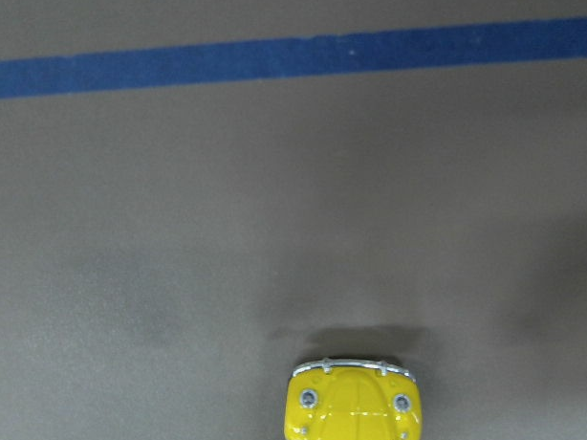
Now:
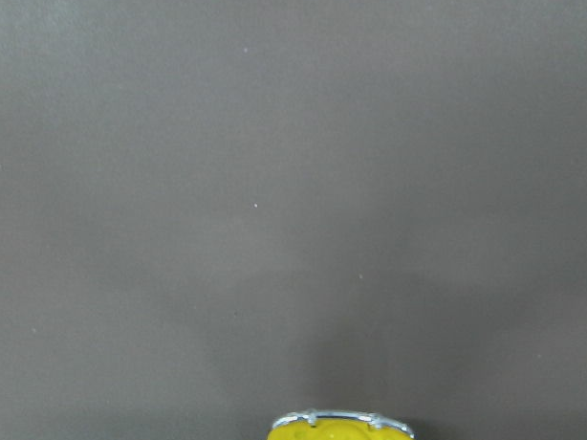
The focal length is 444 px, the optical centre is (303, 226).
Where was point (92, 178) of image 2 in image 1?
out of view
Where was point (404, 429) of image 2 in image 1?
moved
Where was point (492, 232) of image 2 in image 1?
out of view
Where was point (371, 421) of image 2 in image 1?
moved
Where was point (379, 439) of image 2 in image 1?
moved
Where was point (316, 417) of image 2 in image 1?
moved
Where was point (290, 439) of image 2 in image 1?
moved
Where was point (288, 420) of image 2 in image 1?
moved
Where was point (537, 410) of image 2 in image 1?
out of view
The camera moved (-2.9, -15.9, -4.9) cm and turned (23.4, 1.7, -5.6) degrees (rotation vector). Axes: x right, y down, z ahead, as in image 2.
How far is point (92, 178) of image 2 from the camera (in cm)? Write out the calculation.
Match in image 1: out of view, so can't triangulate
Estimated depth ~ 17.4 cm
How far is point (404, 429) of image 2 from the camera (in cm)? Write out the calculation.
Match in image 1: it moved, so can't triangulate
Estimated depth ~ 14.8 cm
